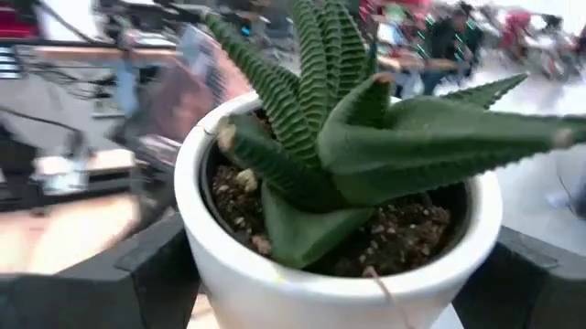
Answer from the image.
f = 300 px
(1) Please report the left/right offset of the white plant pot at 267,296 from the gripper.
Solution: 1.5 cm left
